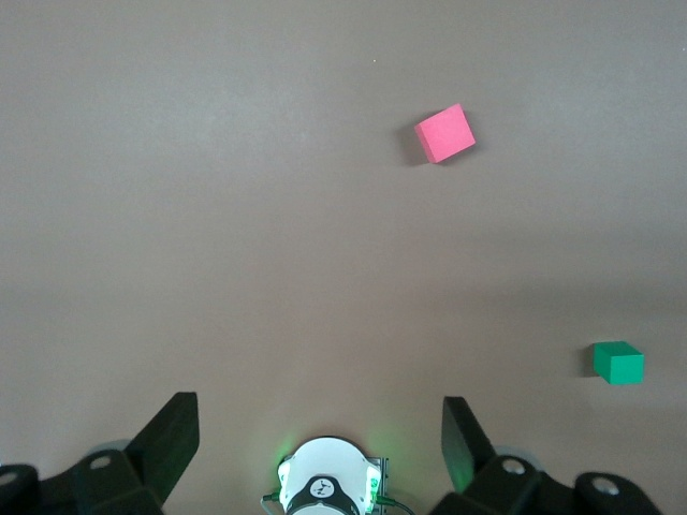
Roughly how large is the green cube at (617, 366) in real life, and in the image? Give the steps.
Real span ≈ 7.0 cm
Opposite edges: (617, 341), (617, 384)
Span in the image = 384 − 341 = 43 px
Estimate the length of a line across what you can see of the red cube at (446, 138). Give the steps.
Real span ≈ 6.1 cm
Opposite edges: (435, 114), (454, 155)
Span in the image = √((454 − 435)² + (155 − 114)²) = 45 px
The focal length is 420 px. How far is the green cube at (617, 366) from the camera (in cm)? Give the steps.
Distance from the camera = focal length × real span / span in the image = 420 × 7.0 / 43 = 68.4 cm
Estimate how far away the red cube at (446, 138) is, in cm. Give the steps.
Distance from the camera = focal length × real span / span in the image = 420 × 6.1 / 45 = 56.9 cm
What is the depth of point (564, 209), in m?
0.64
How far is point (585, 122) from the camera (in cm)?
61.2
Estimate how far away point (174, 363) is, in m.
0.73
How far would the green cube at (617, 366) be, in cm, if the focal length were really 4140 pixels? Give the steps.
Distance from the camera = focal length × real span / span in the image = 4140 × 7.0 / 43 = 674.0 cm
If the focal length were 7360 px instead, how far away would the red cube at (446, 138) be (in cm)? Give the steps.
Distance from the camera = focal length × real span / span in the image = 7360 × 6.1 / 45 = 997.7 cm
